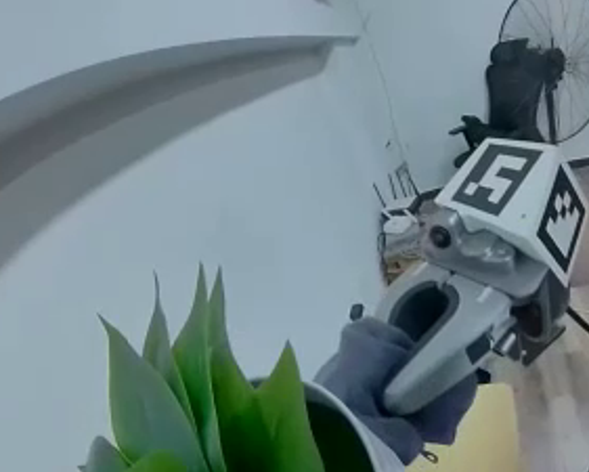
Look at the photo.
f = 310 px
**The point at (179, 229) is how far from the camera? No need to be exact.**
77 cm

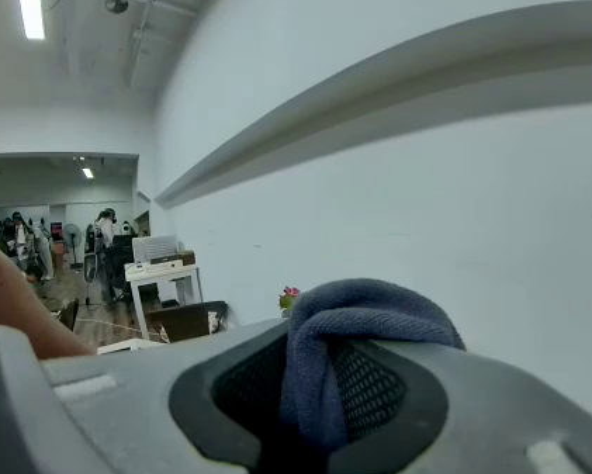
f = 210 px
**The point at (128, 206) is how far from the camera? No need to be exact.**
516 cm

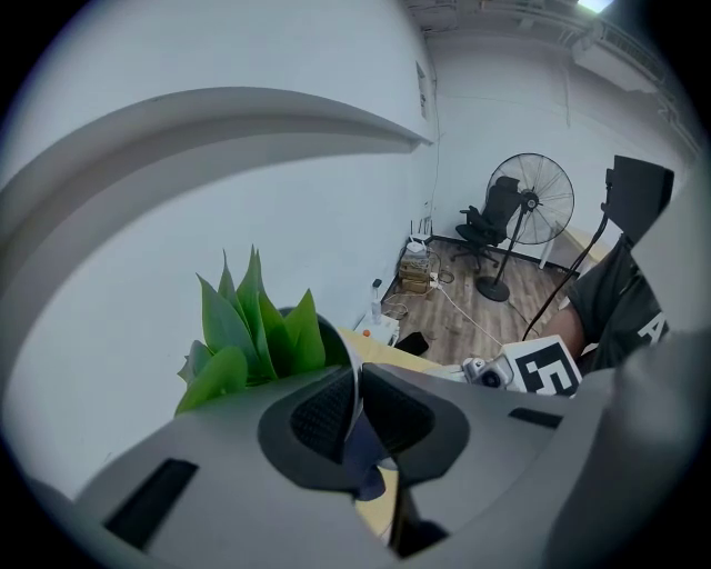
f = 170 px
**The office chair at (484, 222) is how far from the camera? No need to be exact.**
172 cm

